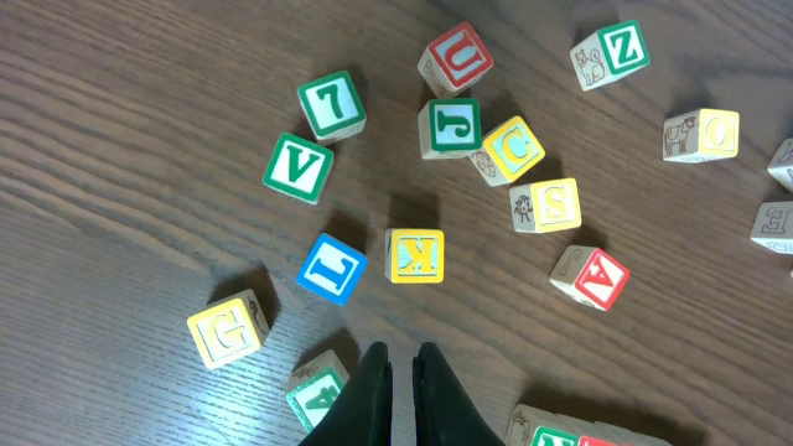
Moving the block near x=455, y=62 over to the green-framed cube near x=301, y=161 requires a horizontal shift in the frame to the left.
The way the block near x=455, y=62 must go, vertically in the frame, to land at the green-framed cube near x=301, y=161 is down.
